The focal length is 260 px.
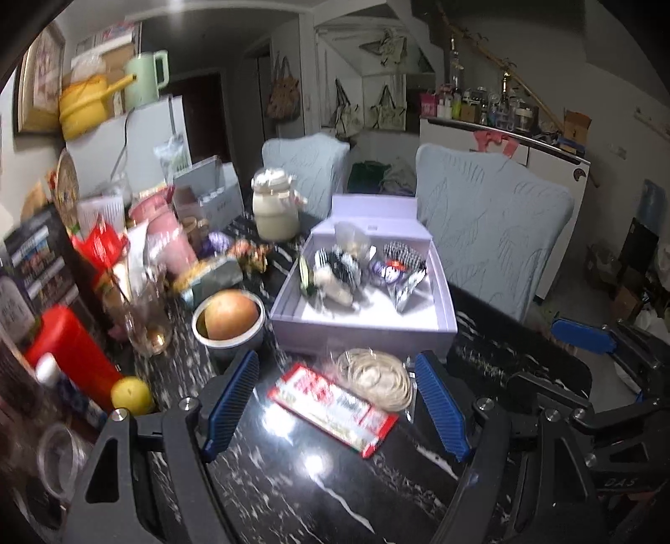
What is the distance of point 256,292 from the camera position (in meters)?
0.43

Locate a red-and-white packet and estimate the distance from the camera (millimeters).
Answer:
(336,402), 259 millimeters

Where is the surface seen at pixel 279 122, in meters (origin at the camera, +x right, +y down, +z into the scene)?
(-0.540, -1.590, 2.145)

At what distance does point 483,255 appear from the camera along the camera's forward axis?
569 mm

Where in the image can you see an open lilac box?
(364, 323)

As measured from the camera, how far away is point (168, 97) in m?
0.66

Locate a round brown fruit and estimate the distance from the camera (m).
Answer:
(227, 319), 0.281 m

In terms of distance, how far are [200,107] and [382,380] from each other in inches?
158.94

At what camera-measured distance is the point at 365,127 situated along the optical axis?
6.847ft

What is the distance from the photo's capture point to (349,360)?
0.29 metres

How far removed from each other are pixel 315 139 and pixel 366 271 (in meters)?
0.56

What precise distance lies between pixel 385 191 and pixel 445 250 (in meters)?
1.59

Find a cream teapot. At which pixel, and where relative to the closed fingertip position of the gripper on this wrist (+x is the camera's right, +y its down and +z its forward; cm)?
(276, 209), offset (-11.8, -18.7, 37.5)

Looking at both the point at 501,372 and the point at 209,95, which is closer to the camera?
the point at 501,372

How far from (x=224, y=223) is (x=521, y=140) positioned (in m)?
1.55

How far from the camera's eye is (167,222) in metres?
0.41

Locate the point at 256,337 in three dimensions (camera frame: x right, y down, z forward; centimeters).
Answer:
(-9.6, 6.7, 30.7)

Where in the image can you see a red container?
(70, 355)

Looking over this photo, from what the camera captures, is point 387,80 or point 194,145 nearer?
point 387,80

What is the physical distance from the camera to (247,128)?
2.85 meters

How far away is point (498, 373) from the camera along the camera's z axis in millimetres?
275

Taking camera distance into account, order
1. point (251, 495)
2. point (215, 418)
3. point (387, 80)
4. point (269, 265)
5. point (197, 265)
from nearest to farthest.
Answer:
point (215, 418) < point (251, 495) < point (197, 265) < point (269, 265) < point (387, 80)
